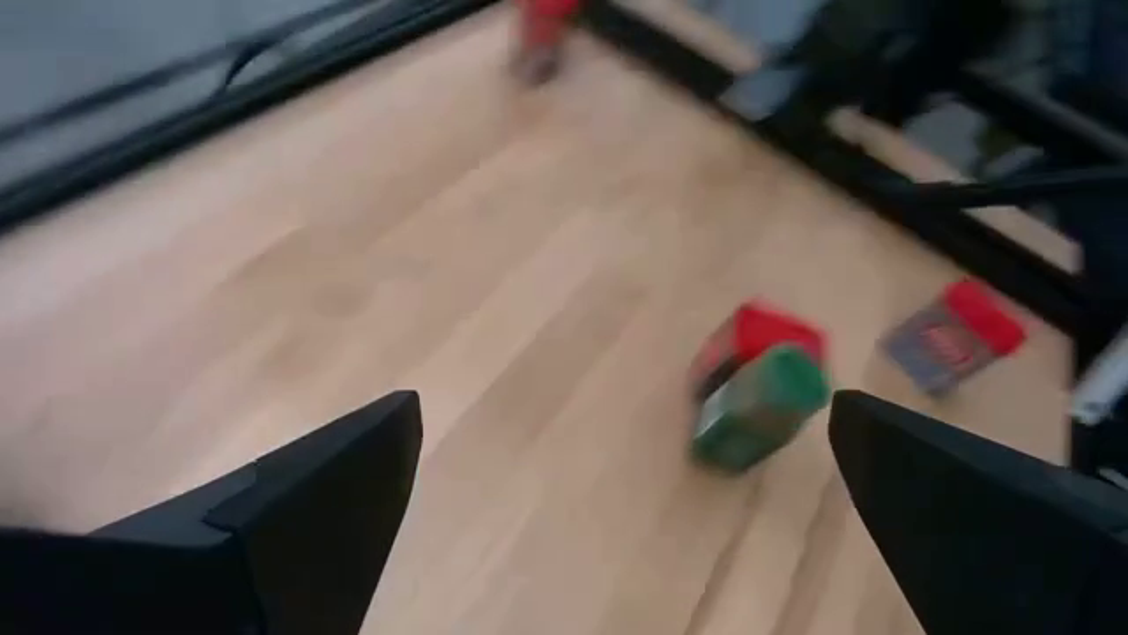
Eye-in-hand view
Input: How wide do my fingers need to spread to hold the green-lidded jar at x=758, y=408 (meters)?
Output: It measures about 0.050 meters.
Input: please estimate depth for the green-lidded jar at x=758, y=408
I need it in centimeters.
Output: Roughly 32.5 centimeters.
